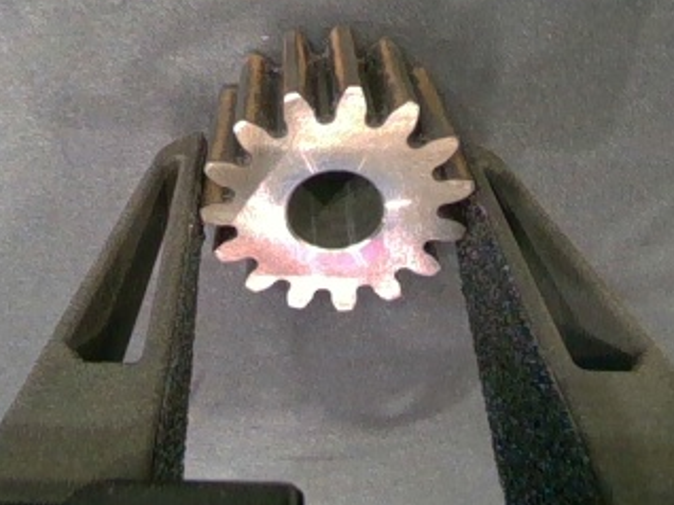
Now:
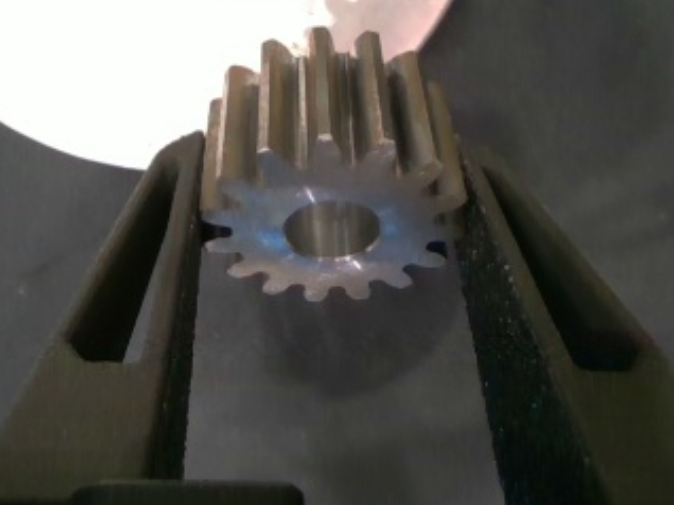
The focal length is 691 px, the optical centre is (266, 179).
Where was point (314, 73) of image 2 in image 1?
moved
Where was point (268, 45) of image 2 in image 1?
moved
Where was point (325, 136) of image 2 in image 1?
moved
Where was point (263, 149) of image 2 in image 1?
moved
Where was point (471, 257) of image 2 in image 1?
on the gripper
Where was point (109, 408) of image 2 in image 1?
on the gripper
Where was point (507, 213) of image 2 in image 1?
on the gripper
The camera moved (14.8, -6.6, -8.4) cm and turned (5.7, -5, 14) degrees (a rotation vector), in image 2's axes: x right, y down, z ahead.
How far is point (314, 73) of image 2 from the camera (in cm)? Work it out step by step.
Match in image 1: it moved, so can't triangulate
Depth ~ 10.6 cm
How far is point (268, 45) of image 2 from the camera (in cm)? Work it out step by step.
Match in image 1: it moved, so can't triangulate
Depth ~ 11.4 cm
